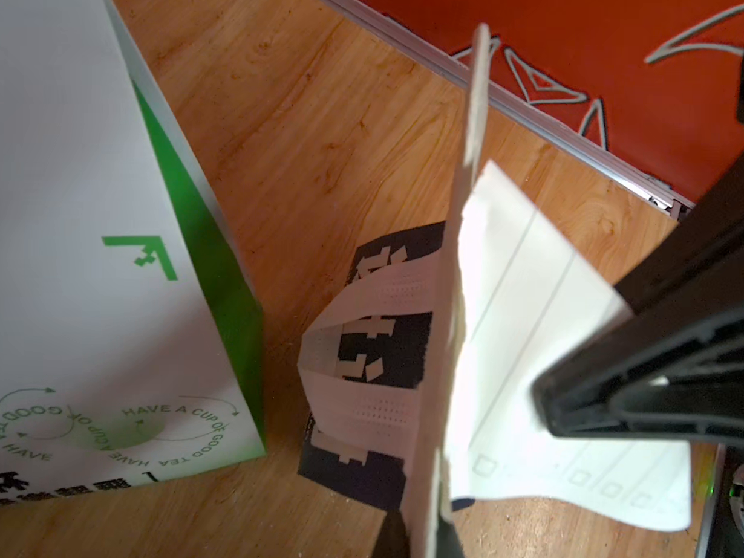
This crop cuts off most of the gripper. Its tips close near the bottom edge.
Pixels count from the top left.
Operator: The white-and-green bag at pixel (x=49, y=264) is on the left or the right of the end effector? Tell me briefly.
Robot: Left.
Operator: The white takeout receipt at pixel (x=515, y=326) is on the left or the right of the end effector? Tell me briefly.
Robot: Right.
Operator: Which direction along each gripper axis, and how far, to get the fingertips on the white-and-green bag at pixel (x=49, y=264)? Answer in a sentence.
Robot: The fingertips will meet the white-and-green bag at pixel (x=49, y=264) after a gripper-frame move of 0.122 metres to the left, 0.037 metres up and 0.063 metres forward.
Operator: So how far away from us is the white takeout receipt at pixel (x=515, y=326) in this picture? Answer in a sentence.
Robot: The white takeout receipt at pixel (x=515, y=326) sits about 0.083 metres away.
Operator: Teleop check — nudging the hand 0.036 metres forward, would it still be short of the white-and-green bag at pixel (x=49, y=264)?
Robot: Yes.
